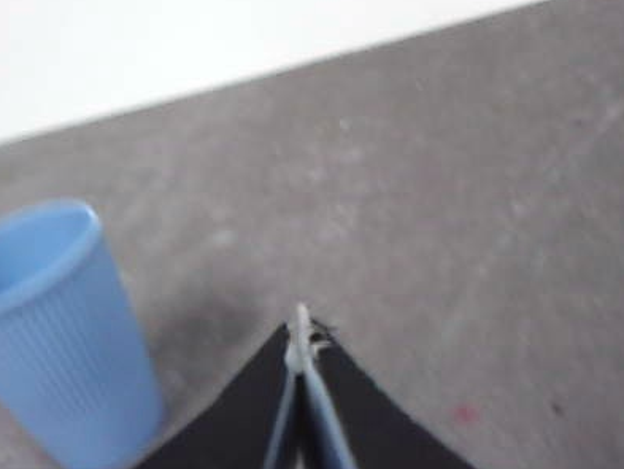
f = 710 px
The gap from the gripper tips to the cup @ [26, 299] is around 7.0 inches.
